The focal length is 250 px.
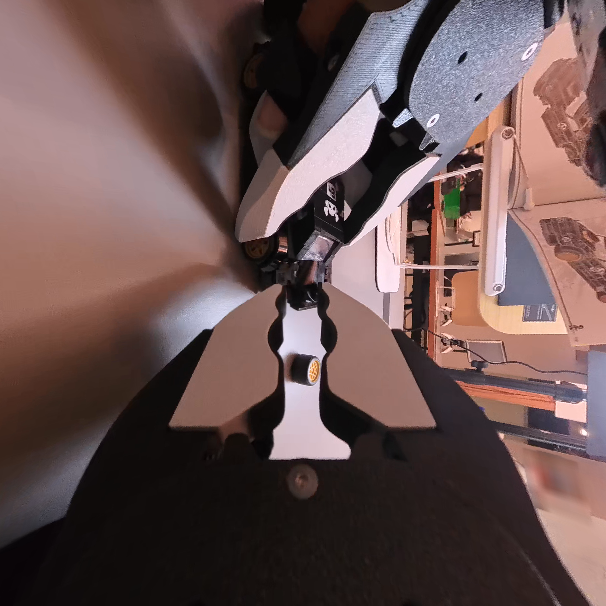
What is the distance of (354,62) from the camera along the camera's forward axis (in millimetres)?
81

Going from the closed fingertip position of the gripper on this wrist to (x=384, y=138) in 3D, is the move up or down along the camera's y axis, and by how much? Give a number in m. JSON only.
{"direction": "up", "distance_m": 0.093}

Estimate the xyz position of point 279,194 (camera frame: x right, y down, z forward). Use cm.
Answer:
(-1.1, -5.0, 11.7)

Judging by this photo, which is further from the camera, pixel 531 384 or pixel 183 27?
pixel 531 384

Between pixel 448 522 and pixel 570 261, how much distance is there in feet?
1.145

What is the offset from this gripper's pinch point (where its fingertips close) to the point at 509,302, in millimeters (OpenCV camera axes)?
(296, 8, 220)

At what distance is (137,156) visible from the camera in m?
0.104

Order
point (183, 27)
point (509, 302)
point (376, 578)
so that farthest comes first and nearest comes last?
point (509, 302), point (183, 27), point (376, 578)

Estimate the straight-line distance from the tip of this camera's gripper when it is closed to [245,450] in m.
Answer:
0.097

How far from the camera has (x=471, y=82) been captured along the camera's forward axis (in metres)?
0.103

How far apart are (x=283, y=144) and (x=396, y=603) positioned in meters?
0.130

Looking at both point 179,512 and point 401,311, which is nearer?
point 179,512

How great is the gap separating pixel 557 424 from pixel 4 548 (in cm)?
431.3

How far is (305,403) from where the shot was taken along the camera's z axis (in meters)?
0.222

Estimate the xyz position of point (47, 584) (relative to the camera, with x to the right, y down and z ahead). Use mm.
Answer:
(-41, 45, 41)

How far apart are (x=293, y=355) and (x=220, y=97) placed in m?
0.173

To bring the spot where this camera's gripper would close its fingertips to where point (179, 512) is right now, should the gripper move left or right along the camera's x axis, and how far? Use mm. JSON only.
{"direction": "left", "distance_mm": 22}

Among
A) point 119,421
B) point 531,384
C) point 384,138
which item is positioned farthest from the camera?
point 531,384

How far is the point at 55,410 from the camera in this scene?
0.084 m

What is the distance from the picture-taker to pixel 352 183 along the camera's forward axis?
180mm

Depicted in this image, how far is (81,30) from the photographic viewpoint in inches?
3.46

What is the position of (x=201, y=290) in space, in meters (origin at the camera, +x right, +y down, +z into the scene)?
(-0.052, -0.006, 0.131)

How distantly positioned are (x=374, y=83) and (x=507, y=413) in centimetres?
599.6

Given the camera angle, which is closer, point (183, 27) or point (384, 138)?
point (183, 27)

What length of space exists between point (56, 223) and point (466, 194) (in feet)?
7.902

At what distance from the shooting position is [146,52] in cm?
10.6

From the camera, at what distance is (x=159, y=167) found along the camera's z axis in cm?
11.2
